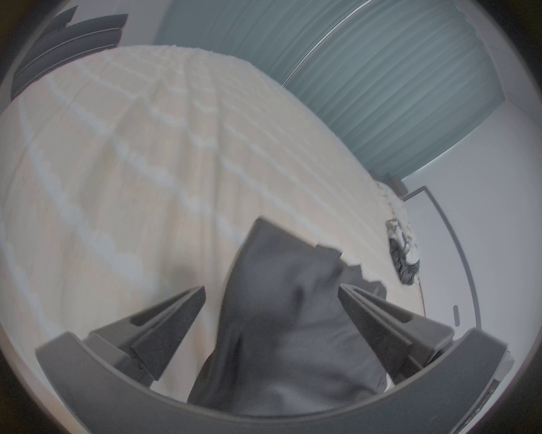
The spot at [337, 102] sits 106.2 centimetres from the camera.
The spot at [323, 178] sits 34.7 centimetres from the camera.
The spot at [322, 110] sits 115.4 centimetres from the camera.
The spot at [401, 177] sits 141.4 centimetres from the camera.
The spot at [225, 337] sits 8.6 centimetres from the camera.
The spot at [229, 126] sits 21.0 centimetres from the camera.
